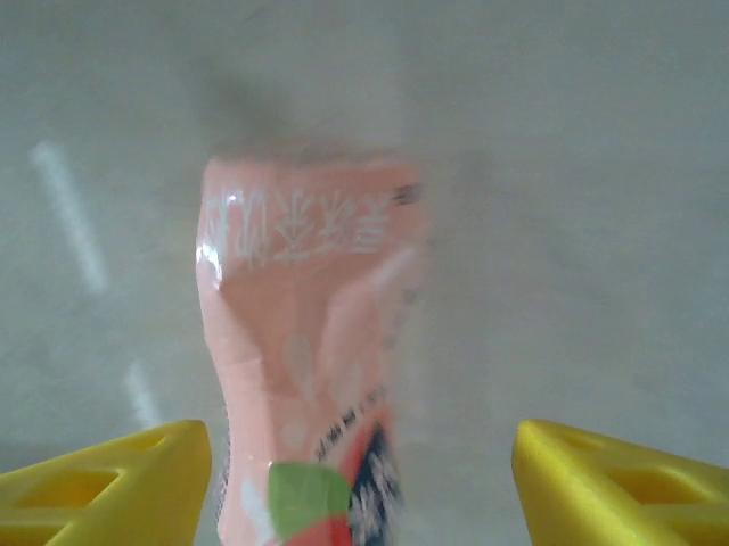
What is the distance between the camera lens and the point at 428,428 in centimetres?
20.7

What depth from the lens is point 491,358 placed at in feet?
0.666

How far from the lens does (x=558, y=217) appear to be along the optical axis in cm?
18.7

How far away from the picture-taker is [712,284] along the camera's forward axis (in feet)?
0.729

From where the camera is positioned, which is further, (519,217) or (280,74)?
(519,217)

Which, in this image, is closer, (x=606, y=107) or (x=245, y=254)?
(x=245, y=254)

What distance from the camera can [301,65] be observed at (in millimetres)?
145

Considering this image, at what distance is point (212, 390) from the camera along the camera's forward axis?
0.174 m

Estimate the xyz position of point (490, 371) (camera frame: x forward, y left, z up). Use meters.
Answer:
(0.205, -0.061, -0.045)

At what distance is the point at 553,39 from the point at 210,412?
0.193 m

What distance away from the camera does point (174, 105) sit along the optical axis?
0.459ft

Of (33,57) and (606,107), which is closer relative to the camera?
(33,57)

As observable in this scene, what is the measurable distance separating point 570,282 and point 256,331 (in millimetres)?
153

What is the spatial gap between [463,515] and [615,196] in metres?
0.175

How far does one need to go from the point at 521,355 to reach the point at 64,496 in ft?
0.601

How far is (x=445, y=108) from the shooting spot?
0.528 feet

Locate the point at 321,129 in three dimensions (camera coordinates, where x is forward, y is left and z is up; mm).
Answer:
(153, 12, 50)
